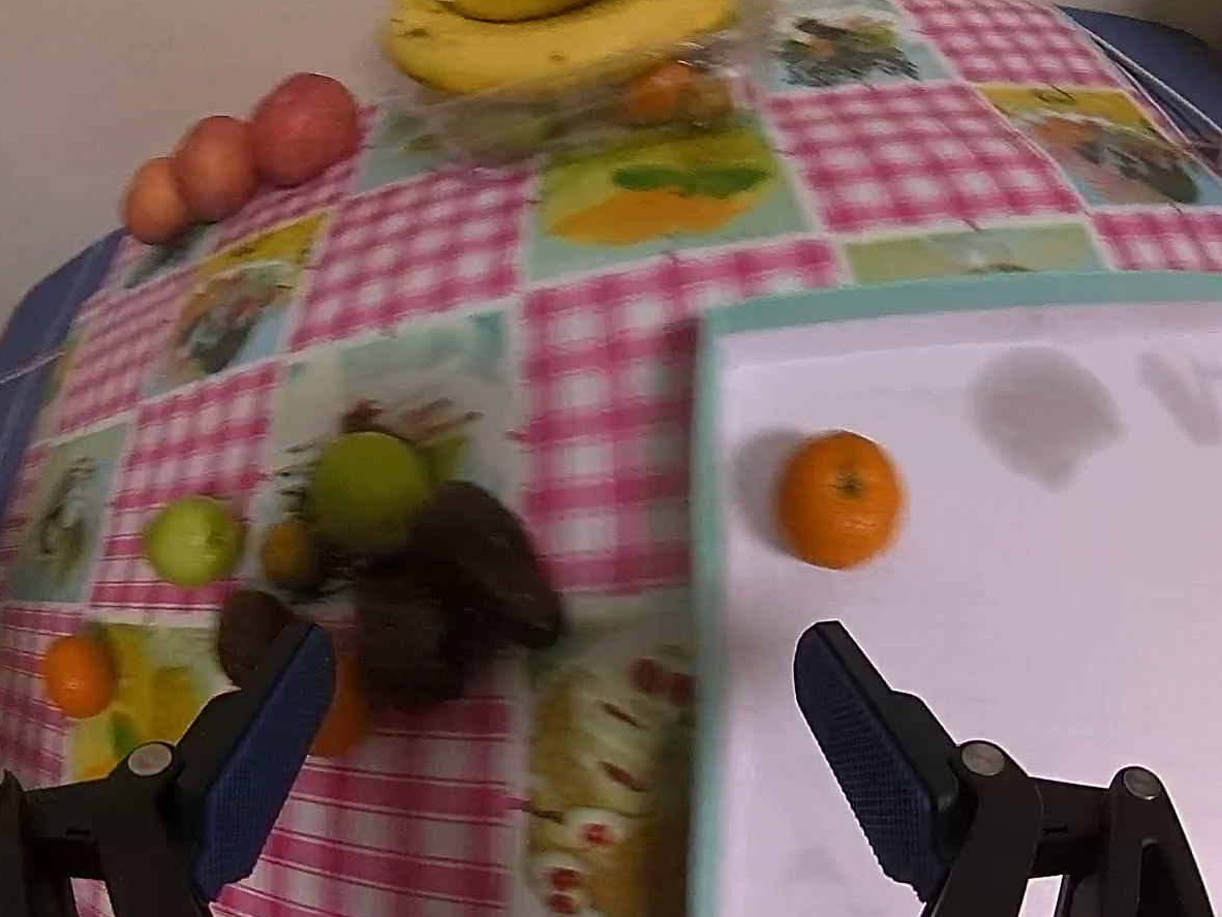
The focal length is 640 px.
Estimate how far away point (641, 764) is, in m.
0.161
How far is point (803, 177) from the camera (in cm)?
23.5
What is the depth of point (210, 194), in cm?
37.0
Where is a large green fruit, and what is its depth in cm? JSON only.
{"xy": [370, 480], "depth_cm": 19.2}
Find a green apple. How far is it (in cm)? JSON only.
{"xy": [192, 541], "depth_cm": 21.4}
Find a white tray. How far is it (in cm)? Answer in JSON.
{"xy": [1089, 592], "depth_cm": 13.4}
